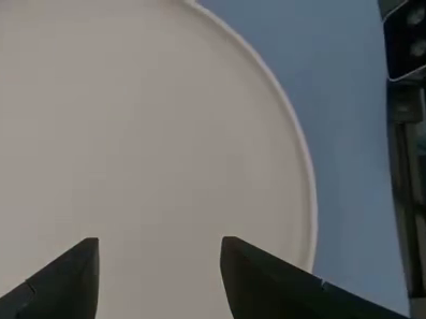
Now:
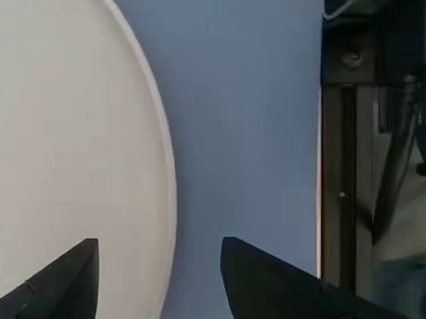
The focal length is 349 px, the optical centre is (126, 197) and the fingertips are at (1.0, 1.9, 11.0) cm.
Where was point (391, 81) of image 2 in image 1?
out of view
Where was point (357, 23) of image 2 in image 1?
[409, 84]
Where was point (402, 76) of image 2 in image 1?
out of view
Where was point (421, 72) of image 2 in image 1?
out of view
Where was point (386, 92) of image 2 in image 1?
out of view
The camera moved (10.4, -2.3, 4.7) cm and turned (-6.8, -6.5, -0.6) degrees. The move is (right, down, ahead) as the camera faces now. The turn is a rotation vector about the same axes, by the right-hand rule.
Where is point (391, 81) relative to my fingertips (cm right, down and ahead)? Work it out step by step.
Same point in image 1: out of view, so can't triangulate
Depth by eye ≈ 11.7 cm
Right of the camera = (x - centre x) · depth / focal length = (391 - 126) · 11.7 / 349 = 8.9 cm
Down from the camera = (y - centre y) · depth / focal length = (81 - 197) · 11.7 / 349 = -3.9 cm
From the fingertips = (right, down, depth) - fingertips = (8.9, -3.9, 11.7) - (1.0, 1.9, 11.0) = (7.9, -5.8, 0.7) cm
Would closing now pinch that exact spot? no
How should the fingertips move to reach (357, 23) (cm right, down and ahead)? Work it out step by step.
Same point in image 1: (409, 84)
Lens distortion: small
With the camera's turn undone = (409, 84) rotated by (6.8, 6.5, 0.6) degrees = (501, 24)
Parallax in x = 501 - 357 = 144 px
Pixels from centre = 501 - 126 = 375 px
Depth = (focal length · move right - pixels from centre · move ahead) / parallax = (349 · 10.4 - 375 · 4.7) / 144 = (3629.6 - 1762.5) / 144 = 1867.1 / 144 = 13.0 cm
Right of the camera ≈ 8.8 cm
Down from the camera ≈ -6.6 cm
From the fingertips = (right, down, depth) - fingertips = (8.8, -6.6, 13.0) - (1.0, 1.9, 11.0) = (7.8, -8.5, 2.0) cm
Would closing now pinch that exact spot? no
